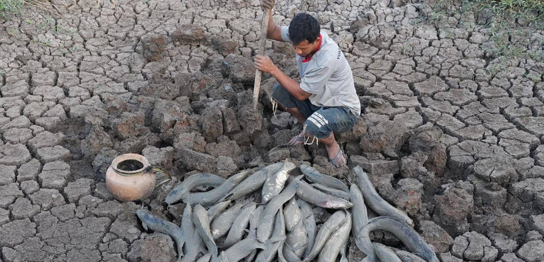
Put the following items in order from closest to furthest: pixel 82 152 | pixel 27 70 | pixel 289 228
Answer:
pixel 289 228 → pixel 82 152 → pixel 27 70

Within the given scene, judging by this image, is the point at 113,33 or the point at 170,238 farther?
the point at 113,33

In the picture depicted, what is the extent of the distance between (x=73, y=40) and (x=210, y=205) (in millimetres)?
3478

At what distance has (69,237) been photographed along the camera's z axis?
12.8 ft

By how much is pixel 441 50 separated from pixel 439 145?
211cm

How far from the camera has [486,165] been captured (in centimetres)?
456

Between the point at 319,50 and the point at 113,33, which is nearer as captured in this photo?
the point at 319,50

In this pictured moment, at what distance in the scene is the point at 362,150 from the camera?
491 cm

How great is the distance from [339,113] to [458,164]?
1.14 meters

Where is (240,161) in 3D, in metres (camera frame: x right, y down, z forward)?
(-0.29, 0.28, 4.90)

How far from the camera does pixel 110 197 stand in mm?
4293

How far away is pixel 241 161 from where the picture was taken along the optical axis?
4906 millimetres

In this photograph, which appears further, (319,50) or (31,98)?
(31,98)

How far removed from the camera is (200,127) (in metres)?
4.99

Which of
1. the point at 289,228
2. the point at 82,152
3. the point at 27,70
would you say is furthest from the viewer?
the point at 27,70

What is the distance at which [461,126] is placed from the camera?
5.25m

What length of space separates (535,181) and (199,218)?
2807 millimetres

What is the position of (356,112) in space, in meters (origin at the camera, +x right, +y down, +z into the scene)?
(0.77, -0.17, 4.85)

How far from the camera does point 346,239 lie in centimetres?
390

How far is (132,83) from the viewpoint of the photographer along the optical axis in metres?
5.82

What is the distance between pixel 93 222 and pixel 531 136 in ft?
13.2

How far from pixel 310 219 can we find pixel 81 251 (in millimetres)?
1679

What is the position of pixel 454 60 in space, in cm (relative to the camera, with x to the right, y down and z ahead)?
(217, -84, 629)
